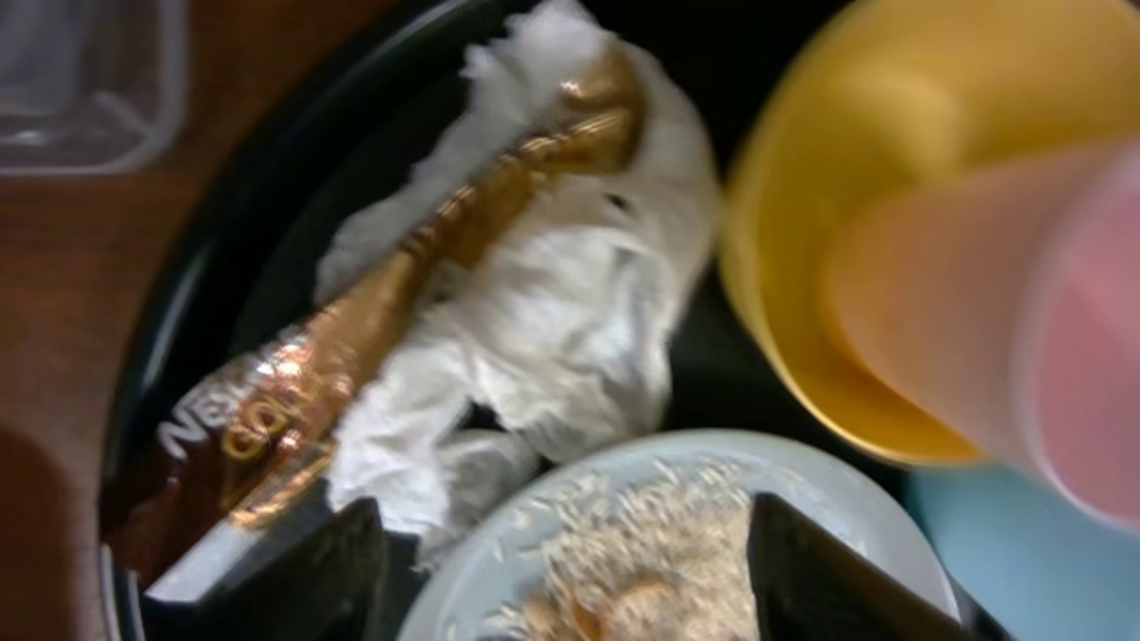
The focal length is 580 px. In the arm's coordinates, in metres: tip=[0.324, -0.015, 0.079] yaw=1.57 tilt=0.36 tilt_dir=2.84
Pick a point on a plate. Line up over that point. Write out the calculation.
Plate: at (481, 584)
Where the gripper would land: (541, 414)
Gap right in the image ≈ -0.018 m
Gap up in the image ≈ -0.055 m
Image right, in the arm's axes = (cos(yaw), sin(yaw)) = (cos(1.57), sin(1.57)) = (0.001, 1.000)
Image up, in the arm's axes = (-sin(yaw), cos(yaw)) = (-1.000, 0.001)
Move = gap right * image right + gap up * image up = -0.018 * (0.001, 1.000) + (-0.055) * (-1.000, 0.001) = (0.055, -0.018) m
New position = tip + move = (0.324, -0.015) + (0.055, -0.018) = (0.379, -0.033) m
Distance to move = sqrt(0.055^2 + (-0.018)^2) = 0.058 m
Lined up before the move (within 0.02 m)? 0.058 >= 0.02, so no
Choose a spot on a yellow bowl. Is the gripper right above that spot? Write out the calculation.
Yellow bowl: at (939, 86)
Where the gripper would land: (541, 414)
Gap right in the image ≈ 0.111 m
Gap up in the image ≈ 0.092 m
Image right, in the arm's axes = (cos(yaw), sin(yaw)) = (cos(1.57), sin(1.57)) = (0.001, 1.000)
Image up, in the arm's axes = (-sin(yaw), cos(yaw)) = (-1.000, 0.001)
Move = gap right * image right + gap up * image up = 0.111 * (0.001, 1.000) + 0.092 * (-1.000, 0.001) = (-0.092, 0.111) m
New position = tip + move = (0.324, -0.015) + (-0.092, 0.111) = (0.232, 0.096) m
Distance to move = sqrt((-0.092)^2 + 0.111^2) = 0.144 m
Lined up (within 0.02 m)? 0.144 >= 0.02, so no
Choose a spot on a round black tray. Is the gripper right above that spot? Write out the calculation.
Round black tray: at (326, 157)
Where the gripper would land: (541, 414)
Gap right in the image ≈ -0.058 m
Gap up in the image ≈ 0.071 m
Image right, in the arm's axes = (cos(yaw), sin(yaw)) = (cos(1.57), sin(1.57)) = (0.001, 1.000)
Image up, in the arm's axes = (-sin(yaw), cos(yaw)) = (-1.000, 0.001)
Move = gap right * image right + gap up * image up = -0.058 * (0.001, 1.000) + 0.071 * (-1.000, 0.001) = (-0.071, -0.058) m
New position = tip + move = (0.324, -0.015) + (-0.071, -0.058) = (0.253, -0.073) m
Distance to move = sqrt((-0.071)^2 + (-0.058)^2) = 0.092 m
Lined up (within 0.02 m)? 0.092 >= 0.02, so no
